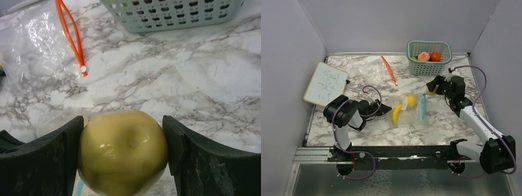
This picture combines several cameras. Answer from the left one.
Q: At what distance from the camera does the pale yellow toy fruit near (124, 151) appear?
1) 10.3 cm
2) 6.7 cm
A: 1
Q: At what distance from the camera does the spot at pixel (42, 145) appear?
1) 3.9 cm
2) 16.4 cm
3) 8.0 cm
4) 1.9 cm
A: 3
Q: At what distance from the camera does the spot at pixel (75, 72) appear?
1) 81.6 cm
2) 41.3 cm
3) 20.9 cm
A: 2
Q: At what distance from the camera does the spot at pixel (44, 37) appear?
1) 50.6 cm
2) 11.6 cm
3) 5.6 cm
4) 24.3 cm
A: 1
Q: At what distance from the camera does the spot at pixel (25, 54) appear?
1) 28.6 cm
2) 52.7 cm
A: 2
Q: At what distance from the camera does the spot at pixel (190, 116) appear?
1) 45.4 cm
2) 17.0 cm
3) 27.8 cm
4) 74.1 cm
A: 3
